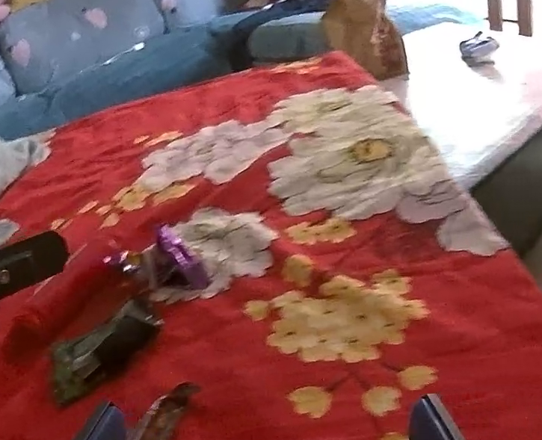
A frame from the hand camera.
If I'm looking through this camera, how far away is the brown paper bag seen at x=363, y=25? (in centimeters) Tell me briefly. 100.5 centimeters from the camera.
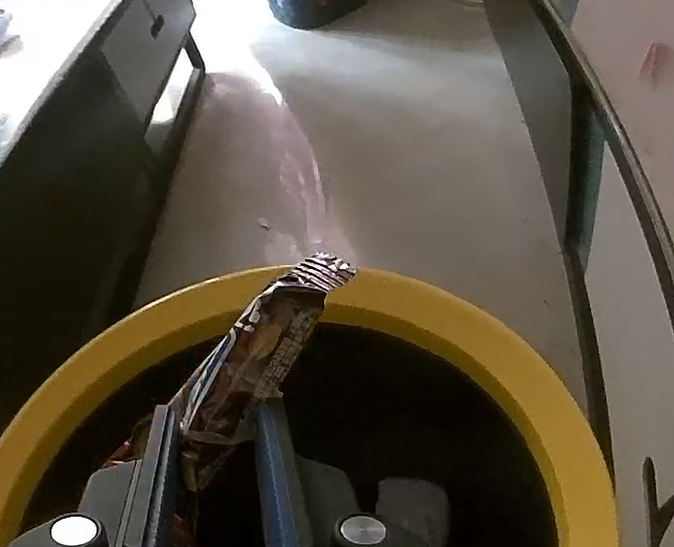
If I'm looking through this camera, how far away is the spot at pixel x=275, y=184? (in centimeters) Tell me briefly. 114.1 centimeters from the camera.
